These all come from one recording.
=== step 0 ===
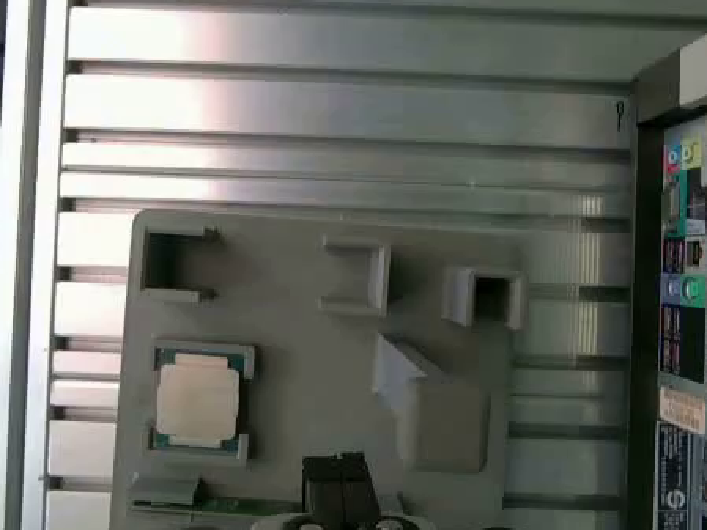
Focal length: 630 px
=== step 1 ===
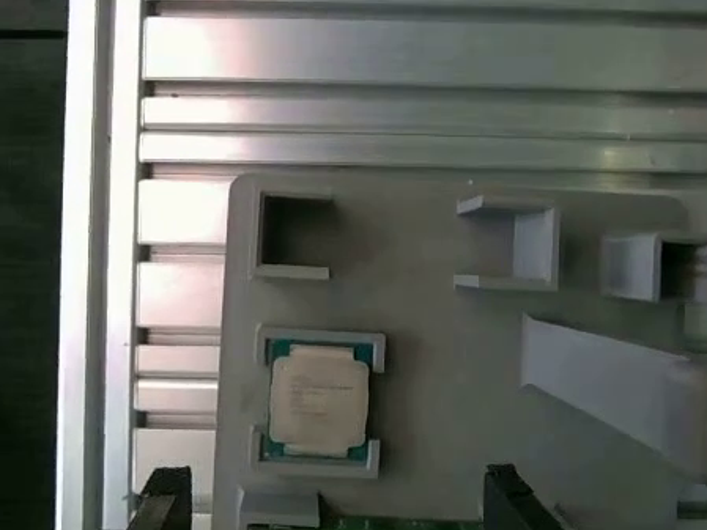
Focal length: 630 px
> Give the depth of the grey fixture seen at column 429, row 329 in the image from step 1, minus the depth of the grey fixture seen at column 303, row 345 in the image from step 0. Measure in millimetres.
-52
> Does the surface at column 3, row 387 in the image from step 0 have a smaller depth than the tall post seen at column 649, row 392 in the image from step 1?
no
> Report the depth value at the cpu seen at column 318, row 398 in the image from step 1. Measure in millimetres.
279
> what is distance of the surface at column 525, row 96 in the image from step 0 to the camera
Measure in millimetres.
366
